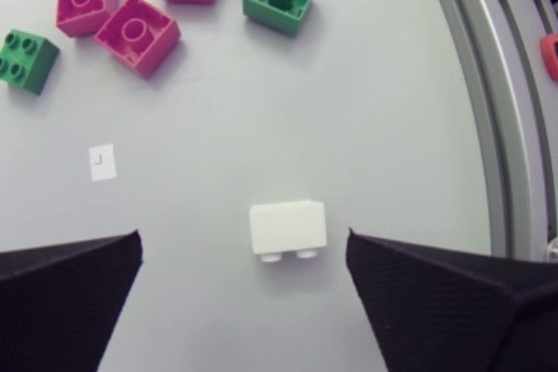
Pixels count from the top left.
Query: If the robot collected items in top-down order as shown in the photo, which of the white brick at pixel (x=285, y=227) or the green brick at pixel (x=24, y=61) would be collected later?
Result: The white brick
Query: Is pulling the green brick at pixel (x=24, y=61) to the right in the photo a way to move it away from the white brick at pixel (x=285, y=227)?
Result: No
Query: If we keep only the pixel columns to the right of the green brick at pixel (x=24, y=61)'s center, is the white brick at pixel (x=285, y=227)'s center kept?
Result: Yes
